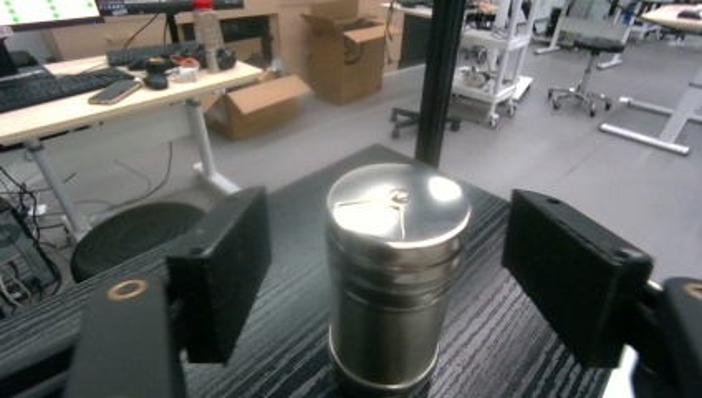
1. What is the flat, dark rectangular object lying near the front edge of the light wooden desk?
It appears to be a smartphone.
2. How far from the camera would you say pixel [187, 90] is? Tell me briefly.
3.6 ft from the camera.
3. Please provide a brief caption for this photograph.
Robot gripper around a metal canister in a workspace
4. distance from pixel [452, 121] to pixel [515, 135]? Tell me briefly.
Around 1.4 ft, point to point.
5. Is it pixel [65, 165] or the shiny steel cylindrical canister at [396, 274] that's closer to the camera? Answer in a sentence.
That would be the shiny steel cylindrical canister at [396, 274].
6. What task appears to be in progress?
The gripper appears to be positioned to grasp the cylindrical metal container on the dark table.
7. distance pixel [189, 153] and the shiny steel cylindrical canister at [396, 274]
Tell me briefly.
approx 7.1 ft
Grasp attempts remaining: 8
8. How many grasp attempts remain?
8 grasp attempts
